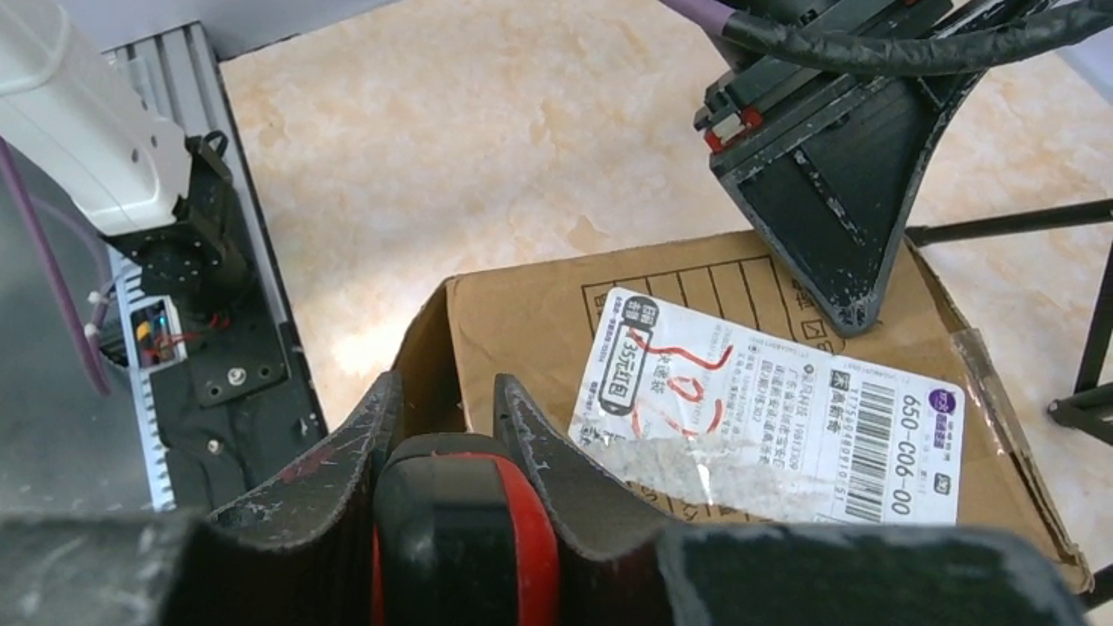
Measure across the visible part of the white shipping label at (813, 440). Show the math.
Actual size ≈ 13.1 cm
Edge pixels: (585, 374), (958, 482)
Size in pixels = √((958 - 585)² + (482 - 374)²) = 388 px
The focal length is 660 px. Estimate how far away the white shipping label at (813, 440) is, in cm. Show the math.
Depth = focal length · actual size / size in pixels = 660 · 13.1 / 388 = 22.3 cm
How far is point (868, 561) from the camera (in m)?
0.04
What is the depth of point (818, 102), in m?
0.20
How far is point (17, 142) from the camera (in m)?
0.33
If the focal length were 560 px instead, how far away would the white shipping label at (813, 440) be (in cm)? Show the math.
Depth = focal length · actual size / size in pixels = 560 · 13.1 / 388 = 18.9 cm
